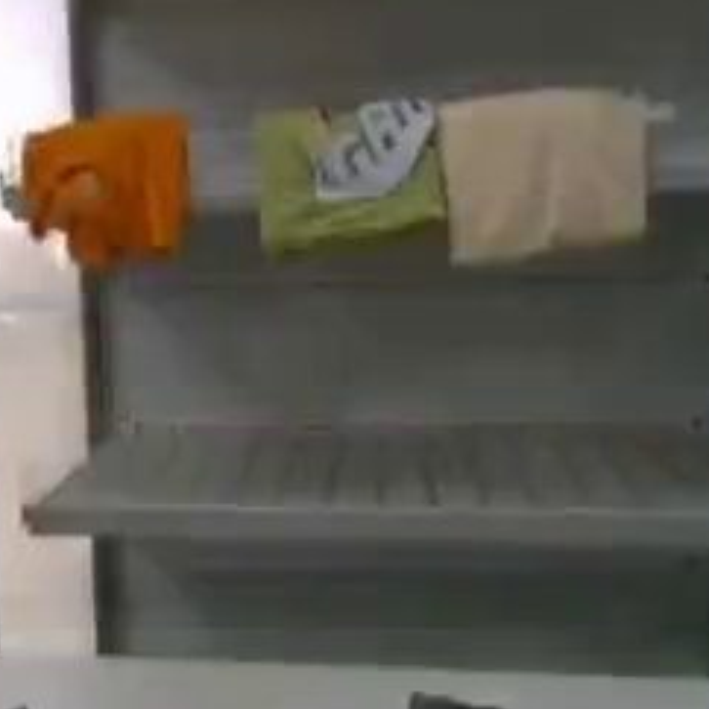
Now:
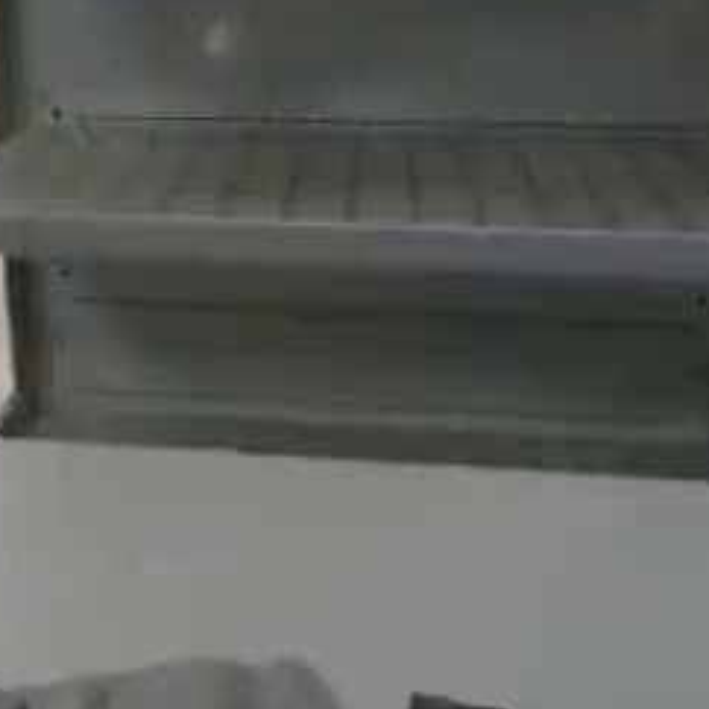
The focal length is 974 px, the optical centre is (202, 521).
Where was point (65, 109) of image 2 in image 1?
[144, 423]
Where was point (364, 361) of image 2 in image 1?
[402, 621]
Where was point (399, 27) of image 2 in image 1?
[413, 357]
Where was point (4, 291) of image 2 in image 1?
[92, 567]
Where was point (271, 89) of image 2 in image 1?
[312, 404]
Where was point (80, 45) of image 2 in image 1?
[160, 375]
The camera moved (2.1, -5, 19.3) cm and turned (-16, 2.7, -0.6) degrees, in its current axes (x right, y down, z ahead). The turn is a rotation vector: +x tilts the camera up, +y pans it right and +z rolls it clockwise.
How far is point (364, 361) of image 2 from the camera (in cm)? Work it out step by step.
Match in image 1: (402, 621)
Lens distortion: small
Without the rotation = (402, 621) rotated by (16, -2.7, 0.6) degrees = (356, 349)
Shift in y = 349 - 361 = -12 px
Pixels from centre = 349 - 521 = -172 px
Depth = (focal length × move down - pixels from centre × move ahead) / shift = (974 × (-5) - (-172) × 19.3) / (-12) = (-4870 - (-3319.6)) / (-12) = -1550.4 / (-12) = 129.2 cm
